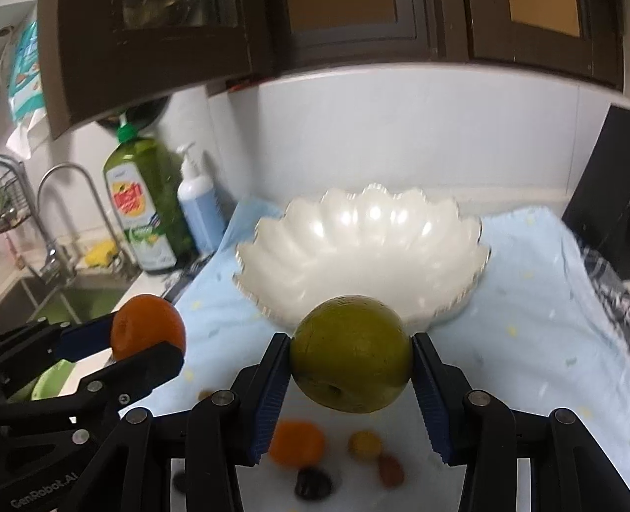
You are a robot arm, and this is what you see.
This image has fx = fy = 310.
Give me the depth of the spot at (493,218).
[a] 41.8 centimeters [b] 20.1 centimeters
Answer: a
Give me the depth of the spot at (516,71).
[a] 32.6 centimeters [b] 14.2 centimeters [c] 21.5 centimeters [d] 49.5 centimeters
Answer: a
Give me the depth of the spot at (586,295).
[a] 120.8 centimeters [b] 259.8 centimeters [c] 26.1 centimeters [d] 56.1 centimeters
Answer: c
Give me the depth of the spot at (572,79).
[a] 15.7 centimeters [b] 31.0 centimeters
Answer: b
Give me the depth of the spot at (250,155).
[a] 45.7 centimeters [b] 74.8 centimeters
Answer: a
